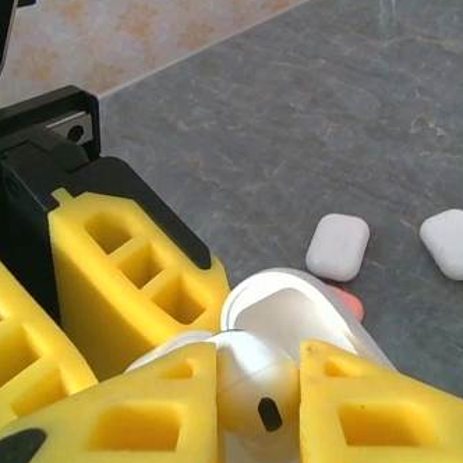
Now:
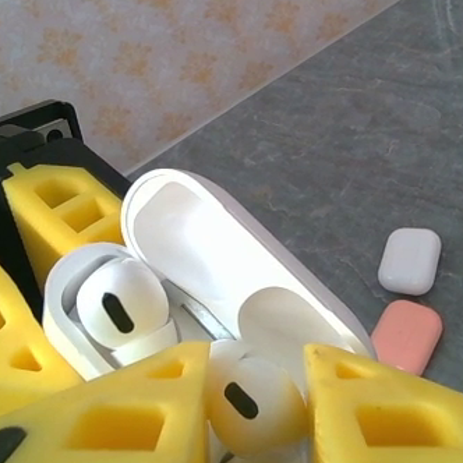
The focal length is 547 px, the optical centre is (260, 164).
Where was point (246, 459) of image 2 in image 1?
moved
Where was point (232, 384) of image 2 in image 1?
moved
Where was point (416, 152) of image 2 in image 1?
[352, 139]
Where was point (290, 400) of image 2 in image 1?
moved
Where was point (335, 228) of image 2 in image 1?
[266, 205]
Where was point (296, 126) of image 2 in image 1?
[234, 95]
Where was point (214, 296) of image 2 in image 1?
moved
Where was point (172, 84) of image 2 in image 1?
[106, 32]
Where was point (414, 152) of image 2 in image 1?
[351, 138]
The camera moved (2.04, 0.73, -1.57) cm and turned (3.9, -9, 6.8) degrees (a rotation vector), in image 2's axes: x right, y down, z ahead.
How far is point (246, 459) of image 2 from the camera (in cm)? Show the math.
Match in image 1: it moved, so can't triangulate
Depth ≈ 8.5 cm
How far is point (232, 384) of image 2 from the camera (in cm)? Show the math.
Match in image 1: it moved, so can't triangulate
Depth ≈ 8.3 cm
